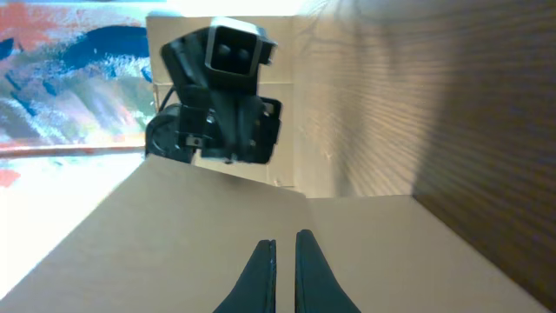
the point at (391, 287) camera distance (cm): 15.8
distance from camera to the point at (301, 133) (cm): 86.5
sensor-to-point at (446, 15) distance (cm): 19.9
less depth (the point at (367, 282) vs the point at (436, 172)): point at (367, 282)
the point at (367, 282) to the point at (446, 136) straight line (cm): 12.0
